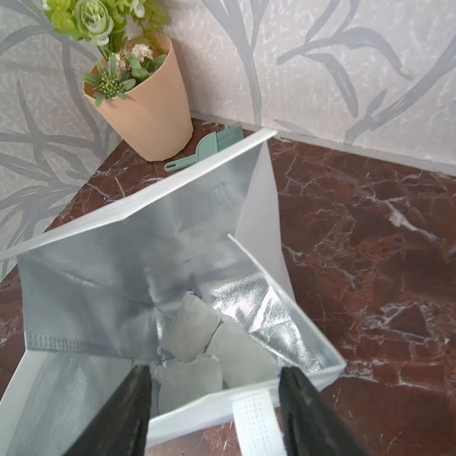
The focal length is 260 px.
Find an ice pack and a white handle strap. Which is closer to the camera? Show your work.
Ice pack: pixel (193, 331), depth ≈ 38.4 cm
White handle strap: pixel (256, 422), depth ≈ 12.4 cm
Depths: 12.4 < 38.4
Closer: white handle strap
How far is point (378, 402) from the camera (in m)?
0.31
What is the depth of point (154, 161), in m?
0.63
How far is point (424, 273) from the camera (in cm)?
35.7
